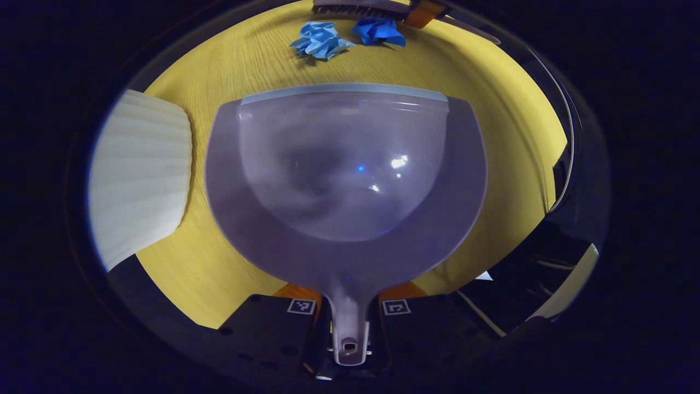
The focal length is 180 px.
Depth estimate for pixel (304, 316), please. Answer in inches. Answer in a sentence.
Pixel (304, 316) lies at roughly 3 in from the camera.
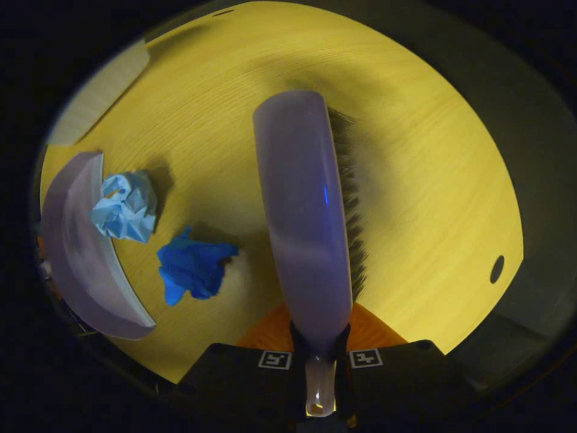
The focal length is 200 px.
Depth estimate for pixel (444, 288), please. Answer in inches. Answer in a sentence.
Pixel (444, 288) lies at roughly 6 in from the camera.
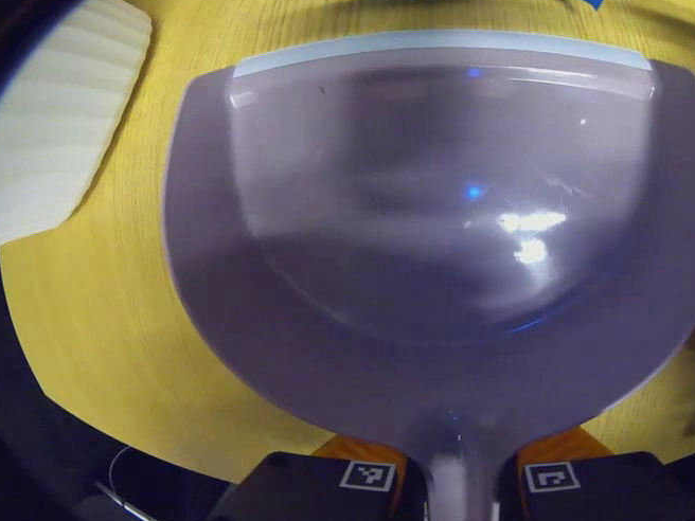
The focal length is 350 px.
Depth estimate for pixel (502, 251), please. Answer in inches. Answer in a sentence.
Pixel (502, 251) lies at roughly 6 in from the camera.
